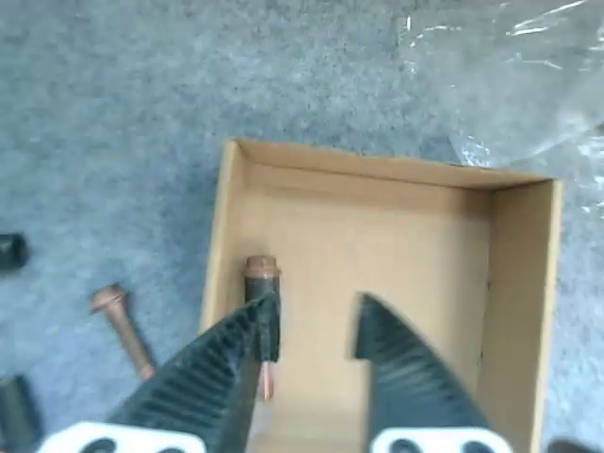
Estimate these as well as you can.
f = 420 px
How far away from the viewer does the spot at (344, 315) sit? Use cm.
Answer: 23.1 cm
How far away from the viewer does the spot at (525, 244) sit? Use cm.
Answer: 21.0 cm
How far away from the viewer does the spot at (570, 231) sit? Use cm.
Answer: 24.5 cm
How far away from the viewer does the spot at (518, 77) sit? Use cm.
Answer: 24.4 cm
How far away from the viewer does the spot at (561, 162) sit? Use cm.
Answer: 24.5 cm
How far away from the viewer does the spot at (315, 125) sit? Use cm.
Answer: 23.4 cm
